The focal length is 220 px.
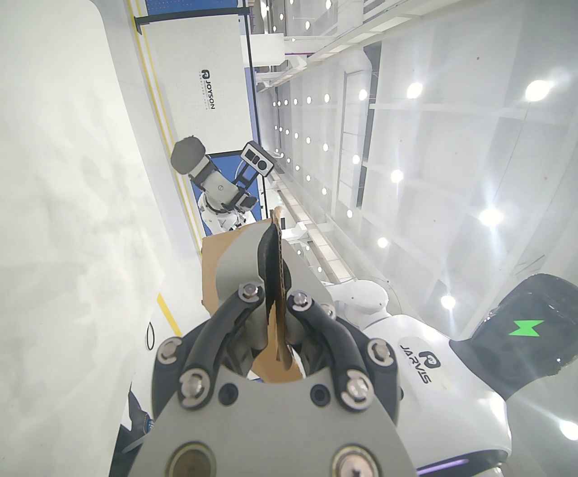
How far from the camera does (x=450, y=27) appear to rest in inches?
113.30

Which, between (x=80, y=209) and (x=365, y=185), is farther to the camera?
(x=365, y=185)

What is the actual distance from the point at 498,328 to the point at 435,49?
4.784 m

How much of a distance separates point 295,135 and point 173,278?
7.072 metres

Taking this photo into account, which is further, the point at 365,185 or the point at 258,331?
the point at 365,185

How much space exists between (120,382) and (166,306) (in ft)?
5.938

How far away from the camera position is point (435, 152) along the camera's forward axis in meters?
3.630

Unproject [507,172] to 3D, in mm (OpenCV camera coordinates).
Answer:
(3255, -981, 2797)

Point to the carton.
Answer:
(210, 275)

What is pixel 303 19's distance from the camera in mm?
5081

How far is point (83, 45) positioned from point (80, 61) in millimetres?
39

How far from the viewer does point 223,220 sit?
0.475m

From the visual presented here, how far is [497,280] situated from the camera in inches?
123.23

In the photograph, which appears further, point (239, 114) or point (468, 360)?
point (239, 114)

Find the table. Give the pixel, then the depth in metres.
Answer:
(68, 180), 0.285 metres

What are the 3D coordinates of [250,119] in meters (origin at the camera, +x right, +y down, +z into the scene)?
(-0.325, -1.557, 2.690)

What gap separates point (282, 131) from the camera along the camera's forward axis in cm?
784.4

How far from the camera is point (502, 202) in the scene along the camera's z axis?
2924 millimetres

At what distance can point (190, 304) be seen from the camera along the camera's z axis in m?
2.595
